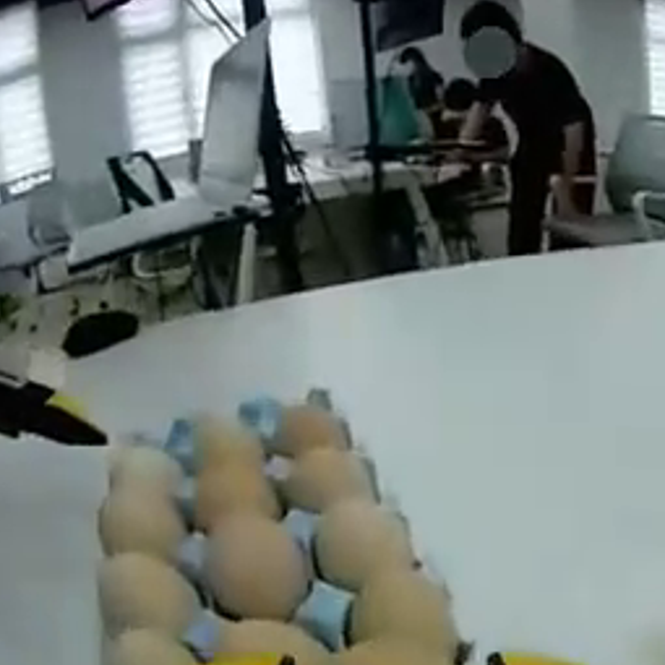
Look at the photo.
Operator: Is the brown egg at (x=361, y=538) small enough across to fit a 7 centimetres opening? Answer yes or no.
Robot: yes
